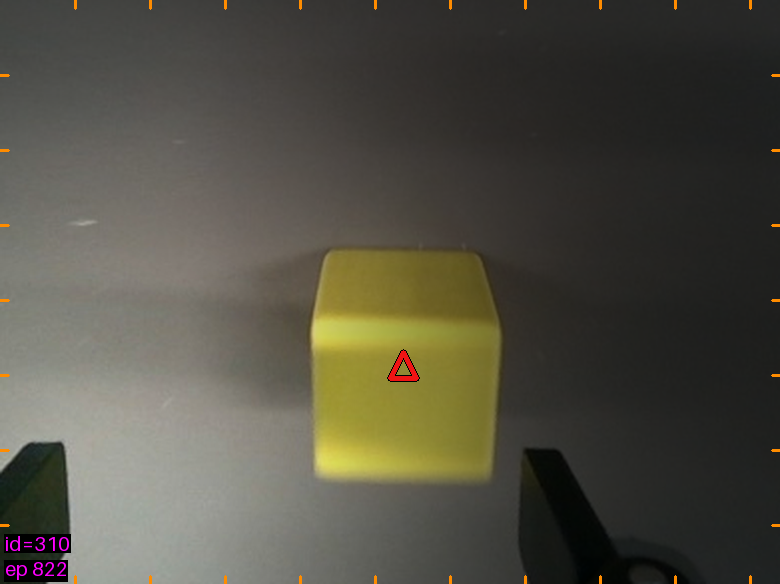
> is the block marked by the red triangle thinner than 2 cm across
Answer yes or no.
No
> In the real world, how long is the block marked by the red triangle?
Approx. 6.7 cm
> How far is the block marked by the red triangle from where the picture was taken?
Approx. 19.7 cm
